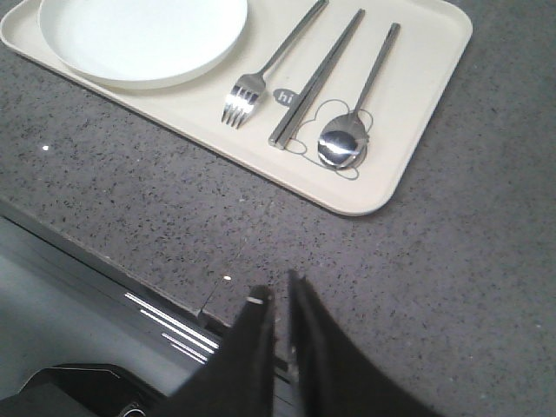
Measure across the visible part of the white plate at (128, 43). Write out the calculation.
Physical span ≈ 15.9 cm
Edge pixels: (48, 44), (233, 44)
Span in the image = 233 - 48 = 185 px
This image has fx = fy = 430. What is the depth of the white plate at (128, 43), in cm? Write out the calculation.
Depth = focal length * physical span / span in the image = 430 * 15.9 / 185 = 37.0 cm
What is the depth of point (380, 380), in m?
0.070
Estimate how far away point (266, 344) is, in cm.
8.3
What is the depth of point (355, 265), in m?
0.304
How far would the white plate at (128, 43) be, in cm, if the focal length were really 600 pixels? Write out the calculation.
Depth = focal length * physical span / span in the image = 600 * 15.9 / 185 = 51.6 cm
